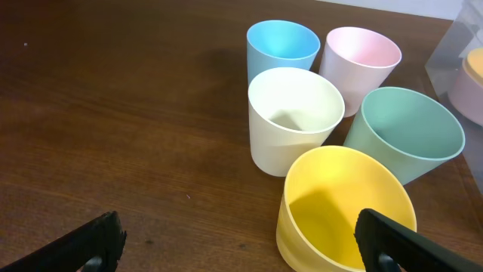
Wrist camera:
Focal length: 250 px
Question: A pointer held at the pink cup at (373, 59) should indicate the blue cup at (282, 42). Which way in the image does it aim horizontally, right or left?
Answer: left

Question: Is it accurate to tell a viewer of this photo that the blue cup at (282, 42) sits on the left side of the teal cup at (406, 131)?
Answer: yes

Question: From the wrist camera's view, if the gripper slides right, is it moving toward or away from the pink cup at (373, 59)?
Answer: toward

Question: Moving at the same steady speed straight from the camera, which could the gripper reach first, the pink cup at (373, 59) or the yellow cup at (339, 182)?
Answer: the yellow cup

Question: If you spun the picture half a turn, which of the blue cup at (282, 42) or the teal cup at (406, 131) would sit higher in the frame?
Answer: the teal cup

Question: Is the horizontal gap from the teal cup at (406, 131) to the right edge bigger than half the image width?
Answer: no

